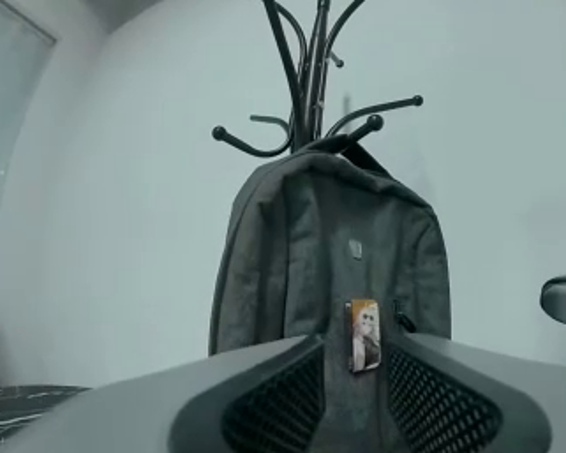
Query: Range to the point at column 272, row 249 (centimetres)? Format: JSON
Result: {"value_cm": 22.6}
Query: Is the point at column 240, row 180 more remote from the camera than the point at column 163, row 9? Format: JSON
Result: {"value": false}
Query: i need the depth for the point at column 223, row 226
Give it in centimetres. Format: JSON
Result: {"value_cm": 75.2}
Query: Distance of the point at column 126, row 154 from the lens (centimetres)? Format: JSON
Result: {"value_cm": 105.3}
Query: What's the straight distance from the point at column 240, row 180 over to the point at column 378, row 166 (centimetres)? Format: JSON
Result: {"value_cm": 48.1}
